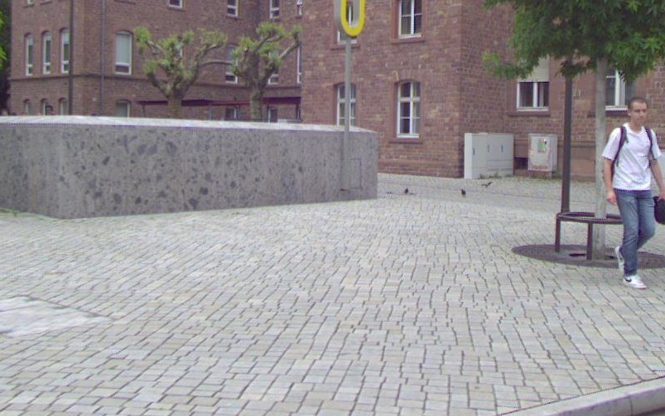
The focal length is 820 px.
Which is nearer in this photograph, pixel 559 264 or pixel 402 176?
pixel 559 264

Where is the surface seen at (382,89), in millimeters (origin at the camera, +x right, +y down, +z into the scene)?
(1645, -3803, 27050)

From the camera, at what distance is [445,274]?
8652mm

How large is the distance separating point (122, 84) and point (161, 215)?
36.0 meters

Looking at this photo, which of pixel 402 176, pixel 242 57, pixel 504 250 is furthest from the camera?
pixel 242 57

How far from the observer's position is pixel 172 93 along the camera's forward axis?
136 ft

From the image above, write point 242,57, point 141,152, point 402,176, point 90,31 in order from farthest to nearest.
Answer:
point 90,31, point 242,57, point 402,176, point 141,152

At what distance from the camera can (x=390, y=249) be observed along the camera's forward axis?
33.7 ft

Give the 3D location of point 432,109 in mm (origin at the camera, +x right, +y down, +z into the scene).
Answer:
(3141, -2981, 25672)

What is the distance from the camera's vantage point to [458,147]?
2518 cm

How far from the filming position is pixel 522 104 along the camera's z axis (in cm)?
2701

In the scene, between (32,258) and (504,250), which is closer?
(32,258)

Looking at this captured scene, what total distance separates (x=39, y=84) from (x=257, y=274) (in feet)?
147

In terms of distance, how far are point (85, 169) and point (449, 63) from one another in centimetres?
1490

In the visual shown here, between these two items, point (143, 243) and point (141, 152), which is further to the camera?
point (141, 152)

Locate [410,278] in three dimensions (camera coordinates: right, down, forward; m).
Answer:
(0.79, 0.68, 8.45)

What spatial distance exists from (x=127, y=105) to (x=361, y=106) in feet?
80.9

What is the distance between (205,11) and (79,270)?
148 feet

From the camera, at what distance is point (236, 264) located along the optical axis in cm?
919

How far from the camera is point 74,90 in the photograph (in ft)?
152

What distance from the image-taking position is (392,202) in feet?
55.7

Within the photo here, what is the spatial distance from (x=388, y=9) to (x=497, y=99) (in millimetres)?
4548

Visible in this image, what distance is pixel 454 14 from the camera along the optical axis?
24.9 m
